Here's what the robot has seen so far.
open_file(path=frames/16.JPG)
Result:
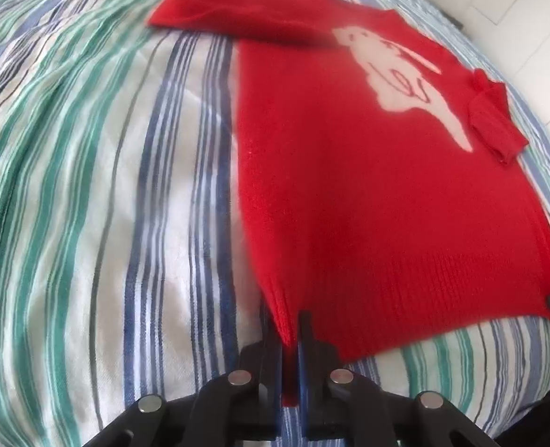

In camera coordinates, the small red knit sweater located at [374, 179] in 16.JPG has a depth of 6.5 in.
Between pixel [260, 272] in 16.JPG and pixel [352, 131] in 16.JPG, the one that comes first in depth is pixel [260, 272] in 16.JPG.
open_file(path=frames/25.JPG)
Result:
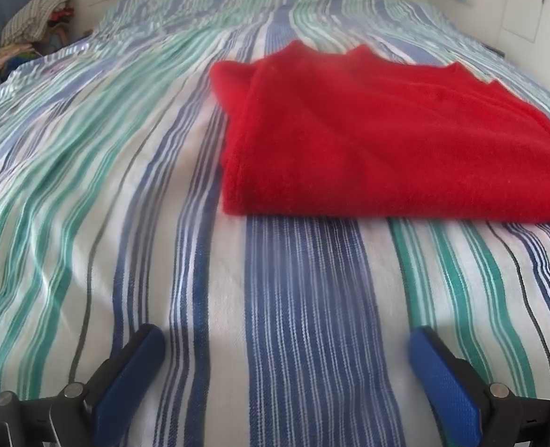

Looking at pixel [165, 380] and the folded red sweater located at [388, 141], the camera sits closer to pixel [165, 380].
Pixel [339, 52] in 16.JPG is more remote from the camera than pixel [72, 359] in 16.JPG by 6.6 in.
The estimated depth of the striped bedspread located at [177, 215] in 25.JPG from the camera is 4.8 in.
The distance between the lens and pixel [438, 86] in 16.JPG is 11.4 in.
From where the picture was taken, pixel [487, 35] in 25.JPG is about 48.1 in away.
